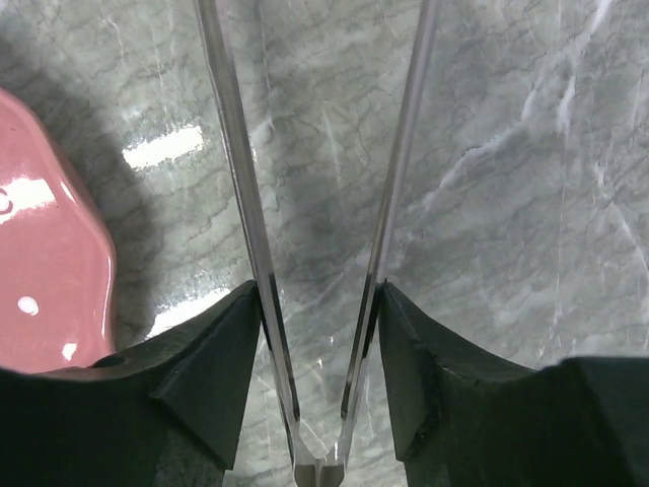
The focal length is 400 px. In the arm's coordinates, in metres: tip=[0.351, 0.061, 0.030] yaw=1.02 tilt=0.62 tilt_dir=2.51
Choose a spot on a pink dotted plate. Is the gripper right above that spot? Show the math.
Pink dotted plate: pixel (57, 251)
Spot straight below the gripper: (317, 272)
Gap right in the picture ≈ -0.098 m
Gap up in the picture ≈ 0.015 m
Picture right, in the arm's axes = (cos(yaw), sin(yaw)) = (cos(1.02), sin(1.02)) = (0.523, 0.852)
Picture up, in the arm's axes = (-sin(yaw), cos(yaw)) = (-0.852, 0.523)
Move = gap right × picture right + gap up × picture up = -0.098 × (0.523, 0.852) + 0.015 × (-0.852, 0.523) = (-0.064, -0.076) m
Goal = tip + move = (0.351, 0.061) + (-0.064, -0.076) = (0.287, -0.015) m
Length of the move = √((-0.064)² + (-0.076)²) = 0.099 m
Lined up (within 0.02 m)? 0.099 ≥ 0.02, so no
